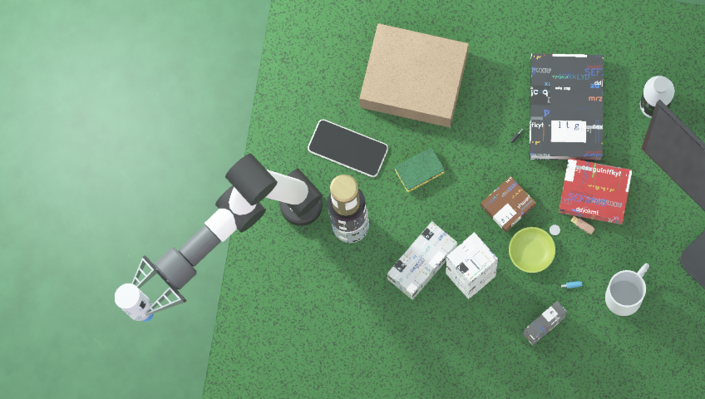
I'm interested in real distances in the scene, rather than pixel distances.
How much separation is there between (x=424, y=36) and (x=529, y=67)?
23.2 centimetres

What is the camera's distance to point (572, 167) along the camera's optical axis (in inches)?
216.82

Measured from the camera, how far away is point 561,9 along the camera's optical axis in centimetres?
561.6

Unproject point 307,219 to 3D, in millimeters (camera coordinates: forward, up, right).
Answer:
(5501, -39, -91)

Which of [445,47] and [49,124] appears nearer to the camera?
[445,47]

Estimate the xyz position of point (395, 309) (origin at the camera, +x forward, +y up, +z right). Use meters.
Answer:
(5.492, -0.220, 0.086)

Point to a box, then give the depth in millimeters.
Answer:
(508,204), 5503 millimeters

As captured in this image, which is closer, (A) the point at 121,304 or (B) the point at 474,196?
(A) the point at 121,304

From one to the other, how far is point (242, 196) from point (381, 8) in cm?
73.6

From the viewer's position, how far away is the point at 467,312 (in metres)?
5.49

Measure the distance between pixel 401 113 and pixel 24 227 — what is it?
106.3cm

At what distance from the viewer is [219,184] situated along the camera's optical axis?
617.3cm

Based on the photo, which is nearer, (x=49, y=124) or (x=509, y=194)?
(x=509, y=194)

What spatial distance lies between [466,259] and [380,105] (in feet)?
1.32

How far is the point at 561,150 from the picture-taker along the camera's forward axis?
5.52m

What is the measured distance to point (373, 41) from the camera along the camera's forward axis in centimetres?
553.6

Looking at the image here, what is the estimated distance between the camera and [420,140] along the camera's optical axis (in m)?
5.57

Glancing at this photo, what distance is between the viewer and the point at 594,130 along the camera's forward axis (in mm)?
5524

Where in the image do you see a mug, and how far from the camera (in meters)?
(626,291), 5.483 meters
